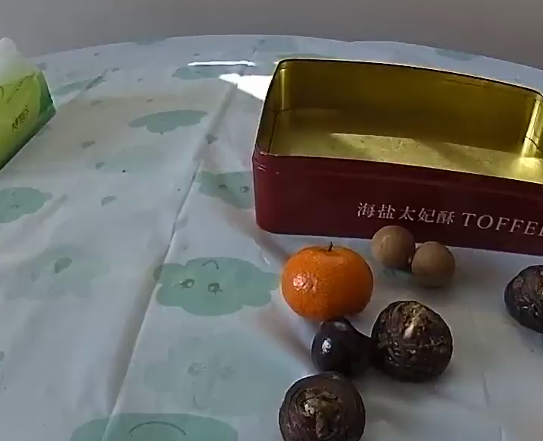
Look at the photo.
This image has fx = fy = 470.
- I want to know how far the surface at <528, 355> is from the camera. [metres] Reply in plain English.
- About 0.202 m from the camera.
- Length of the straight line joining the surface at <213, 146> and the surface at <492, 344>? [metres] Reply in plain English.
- I get 0.249 m.
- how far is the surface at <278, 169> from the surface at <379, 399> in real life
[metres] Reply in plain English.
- Around 0.129 m, point to point.
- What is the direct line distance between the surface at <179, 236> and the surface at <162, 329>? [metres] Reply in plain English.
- Around 0.071 m.
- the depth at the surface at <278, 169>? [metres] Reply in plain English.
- The camera is 0.250 m from the surface at <278, 169>.
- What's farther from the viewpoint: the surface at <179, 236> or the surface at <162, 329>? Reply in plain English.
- The surface at <179, 236>, it's more distant.
